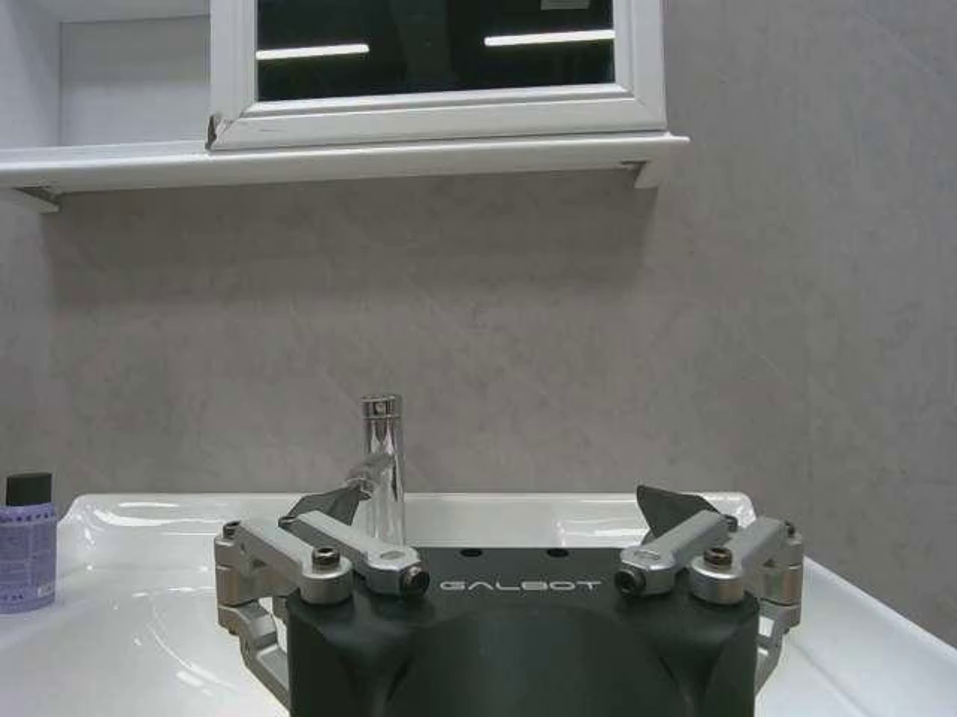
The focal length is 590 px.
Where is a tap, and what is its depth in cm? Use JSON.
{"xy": [380, 463], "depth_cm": 58.3}
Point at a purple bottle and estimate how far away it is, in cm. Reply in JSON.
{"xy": [27, 539], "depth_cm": 52.3}
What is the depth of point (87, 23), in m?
0.753
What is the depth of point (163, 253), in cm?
73.5
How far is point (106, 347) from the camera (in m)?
0.737
